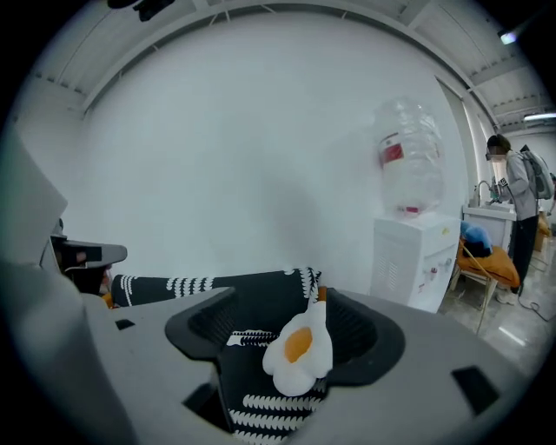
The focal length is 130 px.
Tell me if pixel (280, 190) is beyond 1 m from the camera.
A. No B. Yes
A
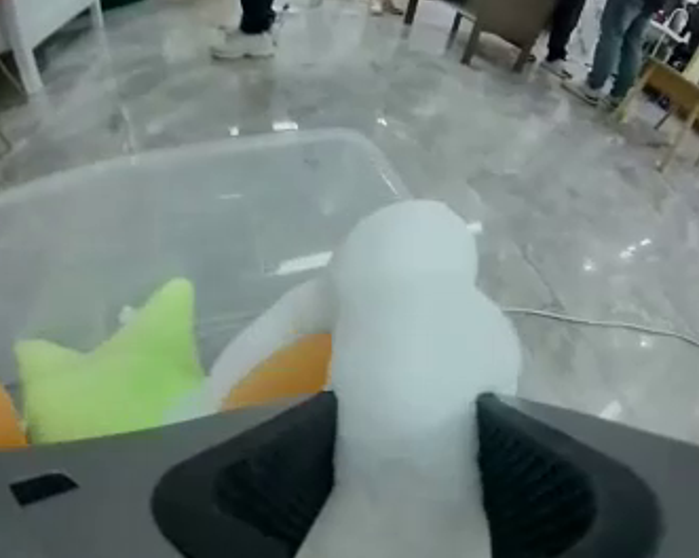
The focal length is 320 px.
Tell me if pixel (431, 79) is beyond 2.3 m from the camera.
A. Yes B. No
B
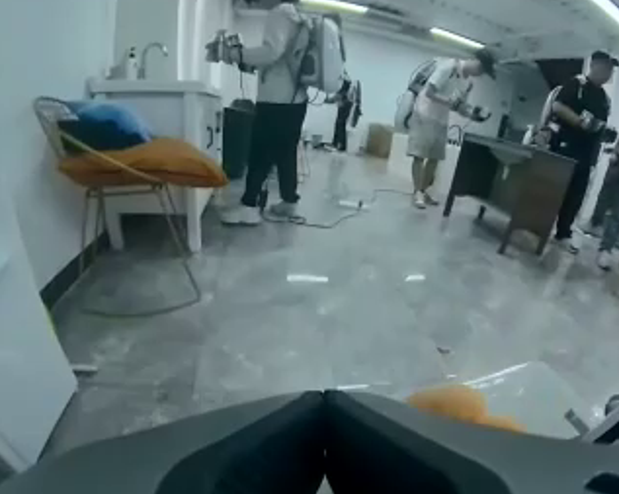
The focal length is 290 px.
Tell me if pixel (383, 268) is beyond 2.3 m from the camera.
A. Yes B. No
B
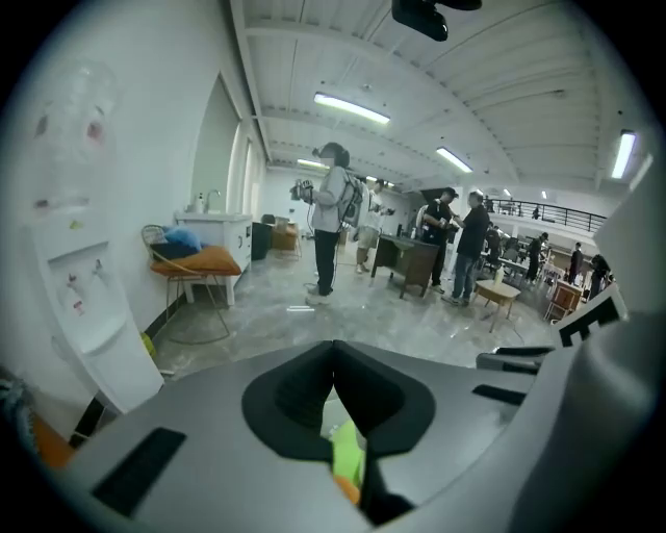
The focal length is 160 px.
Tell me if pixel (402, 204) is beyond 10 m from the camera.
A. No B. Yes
A
